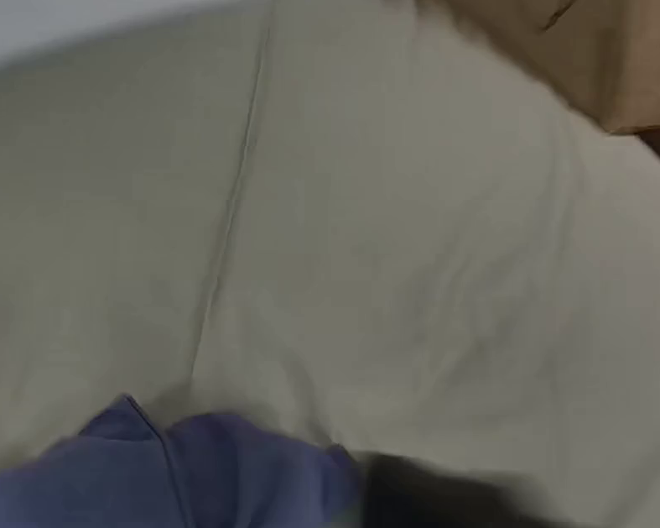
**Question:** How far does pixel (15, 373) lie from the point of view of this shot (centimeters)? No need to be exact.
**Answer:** 27 cm or so.

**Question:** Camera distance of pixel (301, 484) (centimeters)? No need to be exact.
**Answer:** Close to 21 cm.

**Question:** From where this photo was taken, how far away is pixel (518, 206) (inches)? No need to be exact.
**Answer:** Approximately 15 in.

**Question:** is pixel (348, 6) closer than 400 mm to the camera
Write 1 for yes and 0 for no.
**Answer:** 0

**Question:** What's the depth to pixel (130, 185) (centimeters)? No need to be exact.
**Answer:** Depth: 42 cm.

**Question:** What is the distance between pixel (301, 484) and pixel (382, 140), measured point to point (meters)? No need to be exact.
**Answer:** I'd say 0.33 m.

